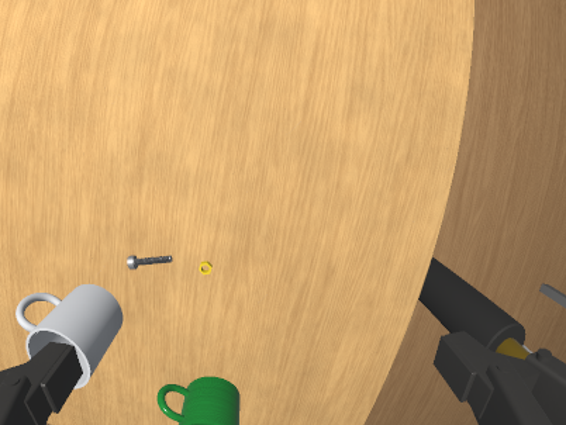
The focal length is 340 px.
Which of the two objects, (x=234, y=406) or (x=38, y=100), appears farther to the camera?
(x=234, y=406)

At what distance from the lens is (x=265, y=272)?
36.1 centimetres

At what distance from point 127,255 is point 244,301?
140mm

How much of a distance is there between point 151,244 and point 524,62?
1.67 metres

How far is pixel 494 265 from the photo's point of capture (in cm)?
137.7

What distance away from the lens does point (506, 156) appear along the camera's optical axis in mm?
1262

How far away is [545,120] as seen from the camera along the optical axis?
1.24 metres

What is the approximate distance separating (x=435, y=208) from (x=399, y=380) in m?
1.45

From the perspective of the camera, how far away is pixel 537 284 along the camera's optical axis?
1.45m

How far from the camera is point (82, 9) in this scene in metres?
0.28

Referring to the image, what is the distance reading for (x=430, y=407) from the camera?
1.55 meters

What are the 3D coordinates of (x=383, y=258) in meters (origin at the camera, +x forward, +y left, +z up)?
(0.371, -0.115, -0.051)

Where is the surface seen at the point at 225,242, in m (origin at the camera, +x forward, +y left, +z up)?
(0.349, 0.060, -0.032)

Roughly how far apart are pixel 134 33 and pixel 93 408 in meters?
0.51

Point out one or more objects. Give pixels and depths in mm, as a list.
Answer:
- bolt (147,261): 334 mm
- mug (78,322): 274 mm

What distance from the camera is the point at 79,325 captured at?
10.71 inches
